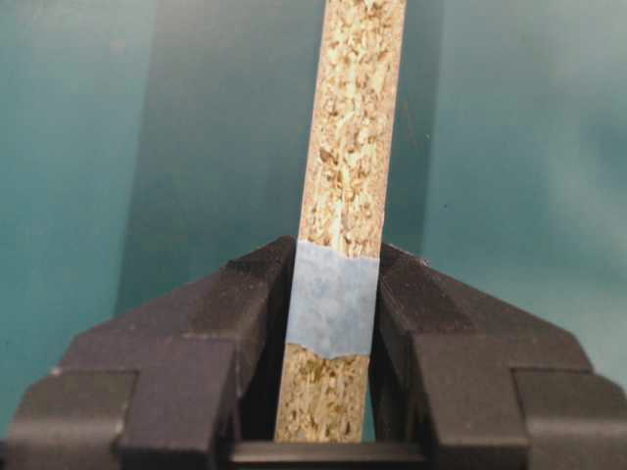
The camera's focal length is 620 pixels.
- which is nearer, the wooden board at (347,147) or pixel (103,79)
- The wooden board at (347,147)
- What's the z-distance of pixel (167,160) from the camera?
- ~15.2 cm
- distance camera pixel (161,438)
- ~6.4 cm
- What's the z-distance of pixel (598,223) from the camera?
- ~15.8 cm
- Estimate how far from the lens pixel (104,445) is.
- ~6.4 cm
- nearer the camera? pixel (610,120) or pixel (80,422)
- Pixel (80,422)
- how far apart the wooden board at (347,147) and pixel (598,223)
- ~7.3 cm
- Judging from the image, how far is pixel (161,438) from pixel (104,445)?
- ~0.6 cm
